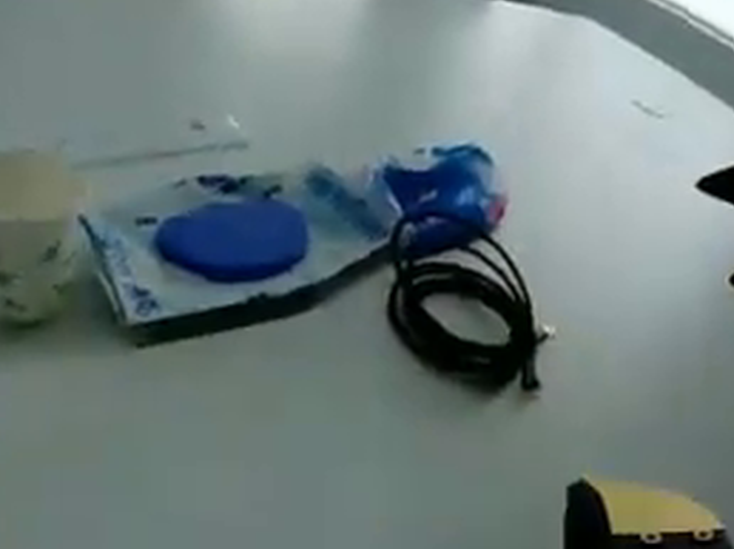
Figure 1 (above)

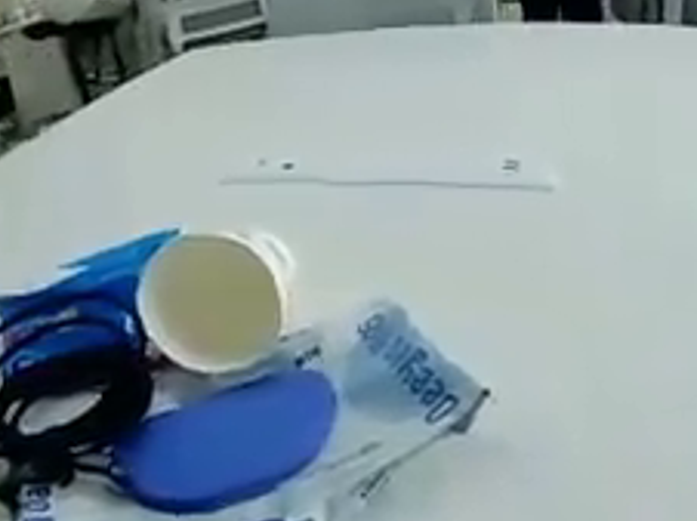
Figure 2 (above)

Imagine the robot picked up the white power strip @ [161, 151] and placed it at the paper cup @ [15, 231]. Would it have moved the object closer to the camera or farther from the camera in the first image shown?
Closer.
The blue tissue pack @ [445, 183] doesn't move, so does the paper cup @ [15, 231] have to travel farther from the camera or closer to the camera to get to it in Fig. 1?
Farther.
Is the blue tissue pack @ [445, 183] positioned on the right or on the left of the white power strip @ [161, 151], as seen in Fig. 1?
Right.
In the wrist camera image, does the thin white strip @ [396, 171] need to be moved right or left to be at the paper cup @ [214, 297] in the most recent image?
Left.
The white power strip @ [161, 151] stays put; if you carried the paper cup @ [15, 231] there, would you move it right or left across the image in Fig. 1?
Right.
